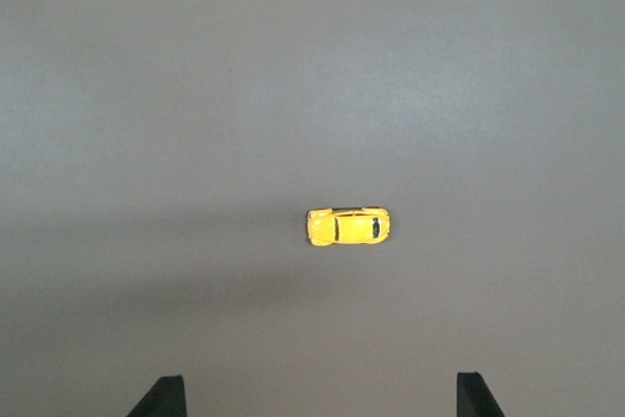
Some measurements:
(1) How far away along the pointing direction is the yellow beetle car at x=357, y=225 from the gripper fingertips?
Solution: 0.423 m along the approach axis.
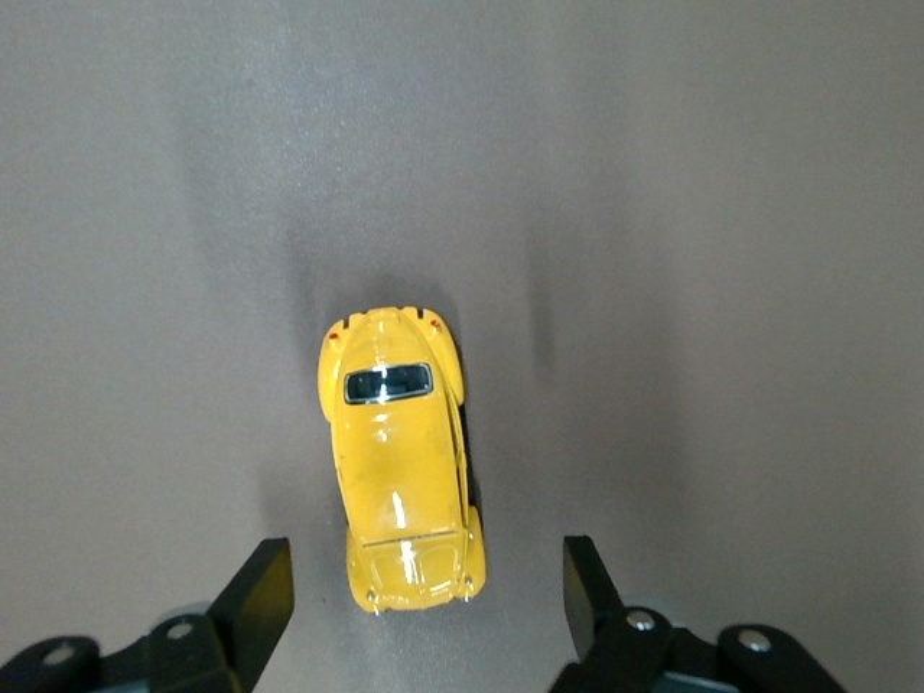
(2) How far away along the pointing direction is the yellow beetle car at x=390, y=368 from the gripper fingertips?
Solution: 0.015 m along the approach axis.
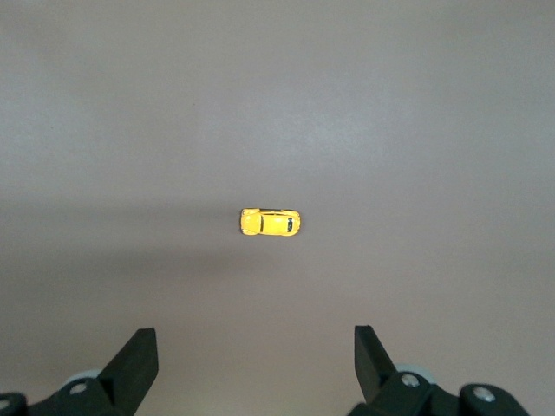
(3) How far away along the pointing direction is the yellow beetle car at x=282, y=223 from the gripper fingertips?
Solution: 0.431 m along the approach axis.
